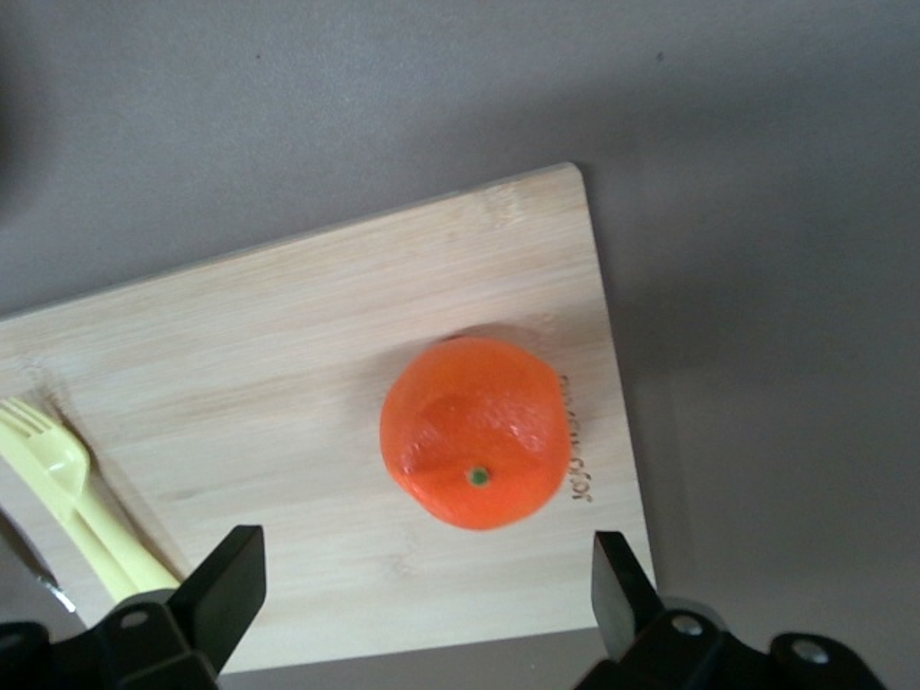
<question>What would you say the width of the orange is? [cm]</question>
<answer>7.0 cm</answer>
<question>Does the pale wooden cutting board or the orange sit farther from the camera?</question>
<answer>The pale wooden cutting board</answer>
